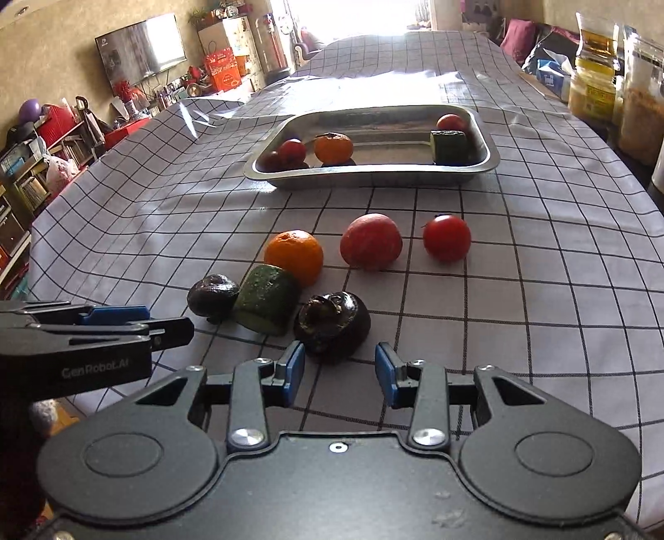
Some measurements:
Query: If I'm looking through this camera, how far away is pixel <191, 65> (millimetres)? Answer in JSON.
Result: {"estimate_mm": 2964}
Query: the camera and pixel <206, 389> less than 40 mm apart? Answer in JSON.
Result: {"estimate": false}
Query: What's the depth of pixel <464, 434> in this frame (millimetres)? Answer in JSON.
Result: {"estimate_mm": 130}
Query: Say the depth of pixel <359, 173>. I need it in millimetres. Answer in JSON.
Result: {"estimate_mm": 251}
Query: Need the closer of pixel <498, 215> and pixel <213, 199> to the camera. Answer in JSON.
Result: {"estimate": "pixel <498, 215>"}
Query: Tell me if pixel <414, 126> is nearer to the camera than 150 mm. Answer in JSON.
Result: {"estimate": false}
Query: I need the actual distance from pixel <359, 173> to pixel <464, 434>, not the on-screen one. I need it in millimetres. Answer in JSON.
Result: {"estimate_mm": 208}
